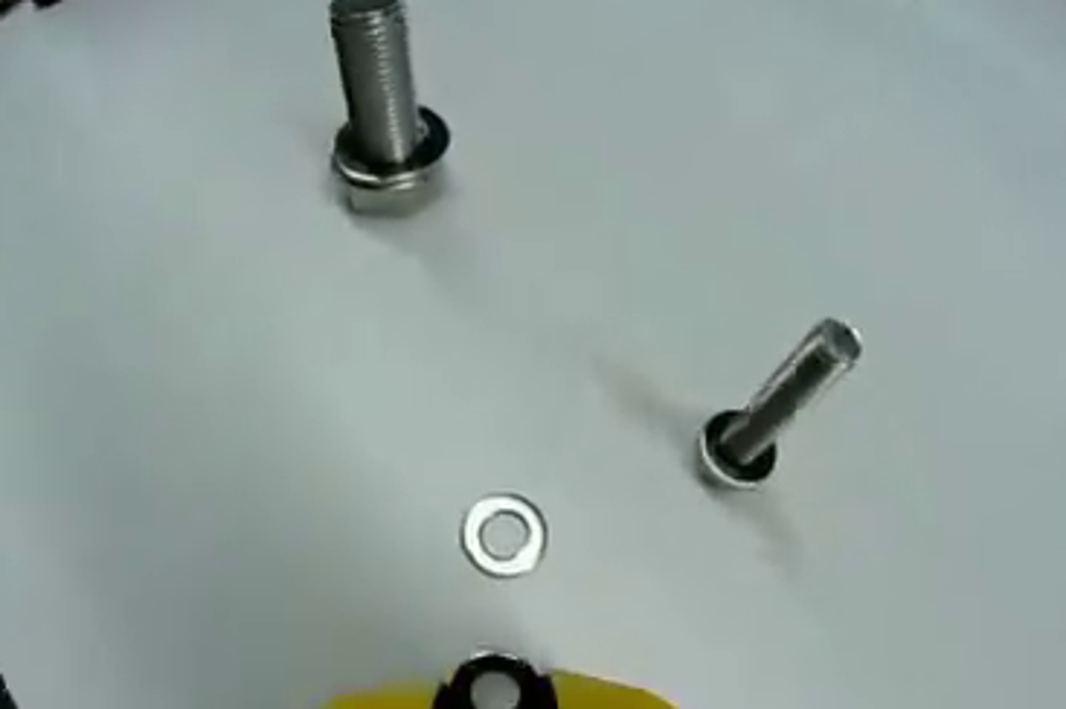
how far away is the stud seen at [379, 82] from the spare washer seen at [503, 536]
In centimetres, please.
11.9 centimetres

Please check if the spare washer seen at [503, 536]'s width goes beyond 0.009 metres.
yes

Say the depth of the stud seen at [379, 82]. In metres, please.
0.144 metres

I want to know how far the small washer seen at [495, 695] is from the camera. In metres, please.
0.125 metres

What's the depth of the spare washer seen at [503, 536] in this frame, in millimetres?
141 millimetres

